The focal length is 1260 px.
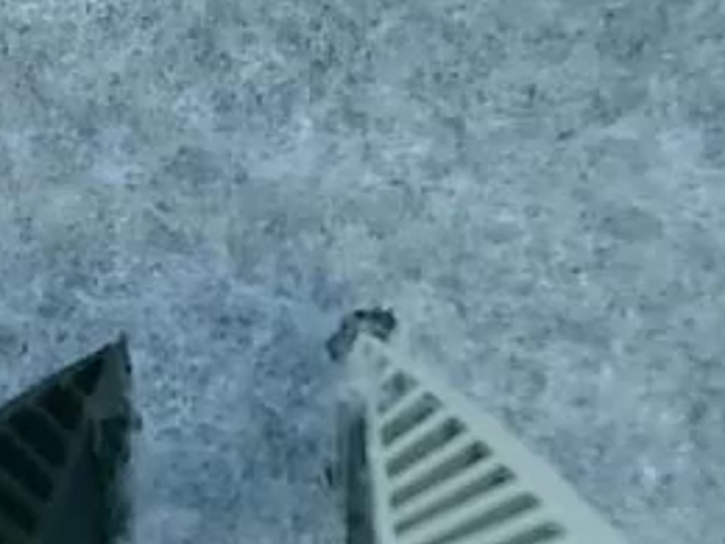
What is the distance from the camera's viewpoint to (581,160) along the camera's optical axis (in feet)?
0.428

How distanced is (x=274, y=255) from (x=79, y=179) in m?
0.023

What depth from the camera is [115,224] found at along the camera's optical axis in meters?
0.133

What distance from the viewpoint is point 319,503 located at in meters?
0.132

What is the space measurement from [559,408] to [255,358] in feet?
0.101

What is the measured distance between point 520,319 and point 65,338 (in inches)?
1.87

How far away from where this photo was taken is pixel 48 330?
0.437 feet

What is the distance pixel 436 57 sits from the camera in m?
0.131

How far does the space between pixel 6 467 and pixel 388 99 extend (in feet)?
0.177

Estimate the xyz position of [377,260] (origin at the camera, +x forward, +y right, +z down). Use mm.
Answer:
(131, 2, -1)

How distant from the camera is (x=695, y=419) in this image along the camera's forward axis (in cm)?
13.0

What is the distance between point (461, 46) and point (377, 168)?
0.050ft

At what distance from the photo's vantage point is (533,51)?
131 millimetres

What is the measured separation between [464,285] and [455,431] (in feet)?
0.078

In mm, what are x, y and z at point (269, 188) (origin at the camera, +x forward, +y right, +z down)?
(132, -10, -9)

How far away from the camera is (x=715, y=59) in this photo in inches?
5.12

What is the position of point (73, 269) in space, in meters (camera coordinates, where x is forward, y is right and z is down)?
(0.133, -0.031, 0.000)

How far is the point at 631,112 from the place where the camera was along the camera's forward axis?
13.0 cm
